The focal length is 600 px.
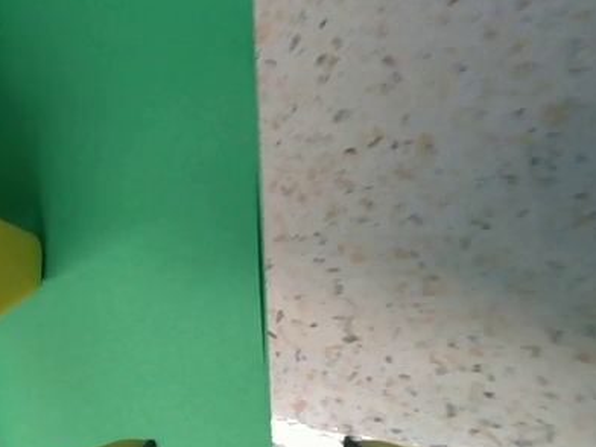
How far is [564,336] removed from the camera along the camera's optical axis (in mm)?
120

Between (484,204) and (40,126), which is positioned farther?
(40,126)

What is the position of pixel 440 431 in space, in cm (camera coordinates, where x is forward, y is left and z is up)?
(13.1, -3.1, -4.5)

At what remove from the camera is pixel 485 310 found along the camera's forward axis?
12.5 cm

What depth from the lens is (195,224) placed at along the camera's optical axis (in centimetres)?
14.9

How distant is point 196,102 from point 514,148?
0.07 meters

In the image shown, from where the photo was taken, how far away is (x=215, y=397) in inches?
5.99

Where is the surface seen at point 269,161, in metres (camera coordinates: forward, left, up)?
(0.143, 0.007, 0.015)

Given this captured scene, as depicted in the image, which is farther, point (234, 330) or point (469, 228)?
point (234, 330)

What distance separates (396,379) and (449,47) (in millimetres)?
71

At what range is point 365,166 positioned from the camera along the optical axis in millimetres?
134

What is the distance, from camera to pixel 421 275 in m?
0.13

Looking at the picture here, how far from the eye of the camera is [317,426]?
0.470ft

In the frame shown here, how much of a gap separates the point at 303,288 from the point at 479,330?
0.132ft

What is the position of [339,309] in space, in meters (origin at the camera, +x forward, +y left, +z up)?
(0.139, -0.009, -0.020)

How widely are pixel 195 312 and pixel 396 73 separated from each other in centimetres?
7.5

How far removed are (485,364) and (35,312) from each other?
0.12 metres

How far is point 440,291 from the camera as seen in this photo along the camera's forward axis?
12.9 centimetres

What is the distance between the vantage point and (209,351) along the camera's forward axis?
5.95 inches

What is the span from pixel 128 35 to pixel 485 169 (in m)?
0.09

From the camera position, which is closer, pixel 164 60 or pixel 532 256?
pixel 532 256
